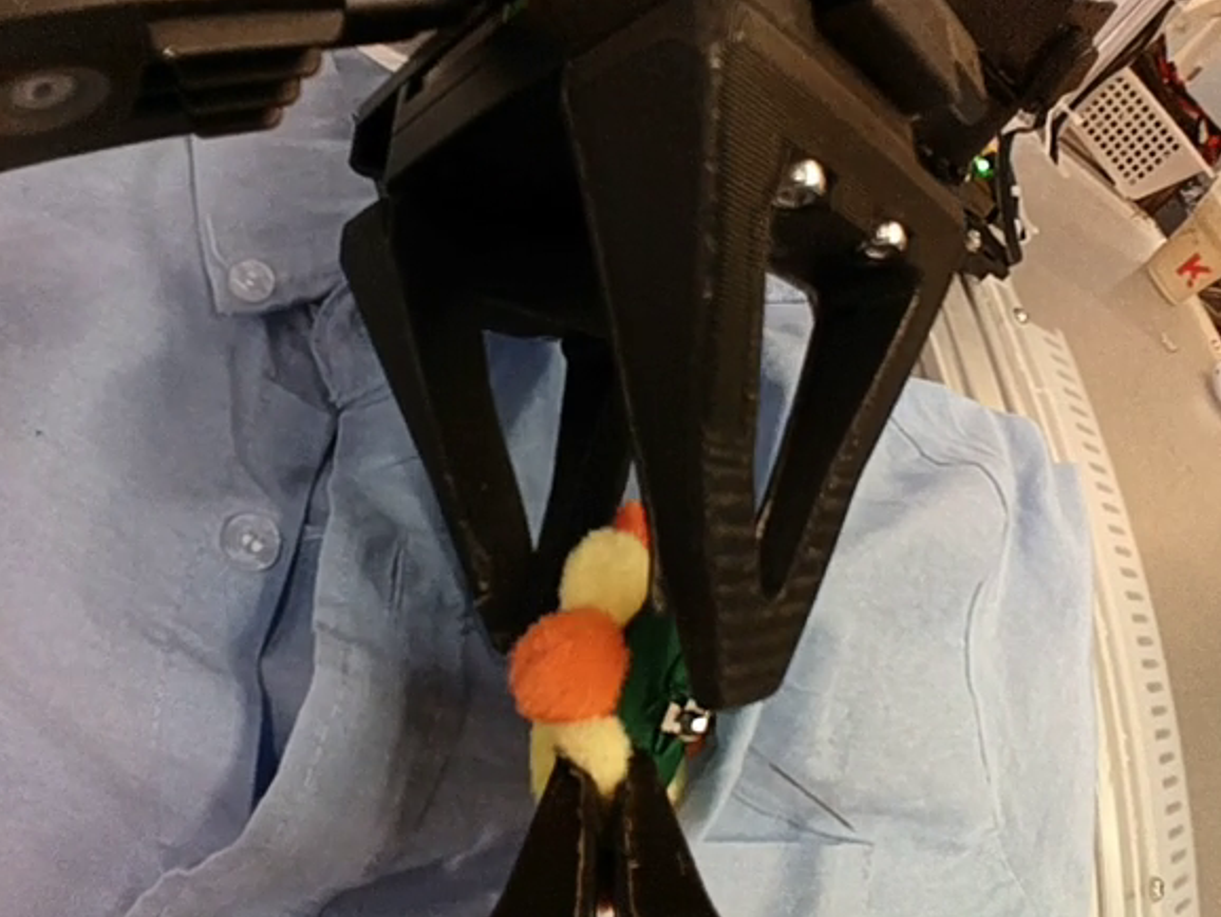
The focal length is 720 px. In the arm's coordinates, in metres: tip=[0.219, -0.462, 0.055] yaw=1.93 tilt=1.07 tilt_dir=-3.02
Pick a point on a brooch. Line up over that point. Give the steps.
Brooch: pixel (577, 660)
Going straight down, the gripper lands at: (534, 788)
Offset right in the image ≈ -0.010 m, ignoring height (the point only appears right of the landing spot because of the viewpoint)
Offset up in the image ≈ 0.013 m
Image right, in the arm's axes = (cos(yaw), sin(yaw)) = (cos(1.93), sin(1.93)) = (-0.352, 0.936)
Image up, in the arm's axes = (-sin(yaw), cos(yaw)) = (-0.936, -0.352)
Move = offset right × image right + offset up × image up = -0.010 × (-0.352, 0.936) + 0.013 × (-0.936, -0.352) = (-0.009, -0.014) m
Target = tip + move = (0.219, -0.462) + (-0.009, -0.014) = (0.210, -0.476) m
Distance to move = √((-0.009)² + (-0.014)²) = 0.017 m
Lined up before moving (within 0.02 m)? 0.017 < 0.02, so yes
